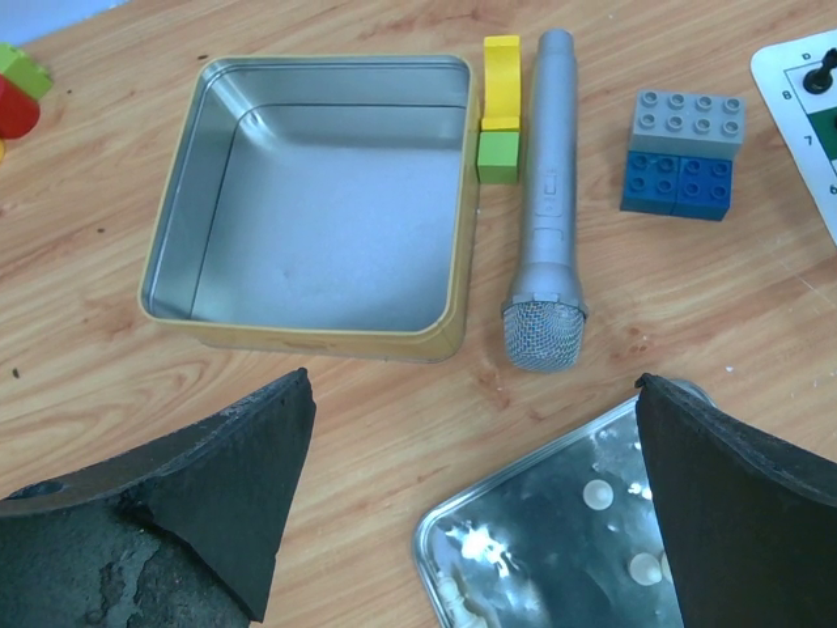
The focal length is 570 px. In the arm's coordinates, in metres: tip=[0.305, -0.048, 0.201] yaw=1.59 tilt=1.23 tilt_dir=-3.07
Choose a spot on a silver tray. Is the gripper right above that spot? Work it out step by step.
Silver tray: pixel (536, 552)
Where the gripper would land: (519, 456)
Error right in the image: about 0.008 m
Error up in the image: about -0.050 m
Image right, in the arm's axes = (cos(yaw), sin(yaw)) = (cos(1.59), sin(1.59)) = (-0.019, 1.000)
Image up, in the arm's axes = (-sin(yaw), cos(yaw)) = (-1.000, -0.019)
Move = error right * image right + error up * image up = 0.008 * (-0.019, 1.000) + (-0.050) * (-1.000, -0.019) = (0.050, 0.009) m
New position = tip + move = (0.305, -0.048) + (0.050, 0.009) = (0.355, -0.039) m
Length of the move = sqrt(0.050^2 + 0.009^2) = 0.051 m
Lined up (within 0.02 m)? 0.051 >= 0.02, so no
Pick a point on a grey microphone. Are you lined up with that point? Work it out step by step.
Grey microphone: pixel (544, 310)
Where the gripper would land: (519, 456)
Error right in the image: about 0.016 m
Error up in the image: about 0.072 m
Image right, in the arm's axes = (cos(yaw), sin(yaw)) = (cos(1.59), sin(1.59)) = (-0.019, 1.000)
Image up, in the arm's axes = (-sin(yaw), cos(yaw)) = (-1.000, -0.019)
Move = error right * image right + error up * image up = 0.016 * (-0.019, 1.000) + 0.072 * (-1.000, -0.019) = (-0.072, 0.015) m
New position = tip + move = (0.305, -0.048) + (-0.072, 0.015) = (0.233, -0.033) m
Length of the move = sqrt((-0.072)^2 + 0.015^2) = 0.074 m
Lined up (within 0.02 m)? 0.074 >= 0.02, so no
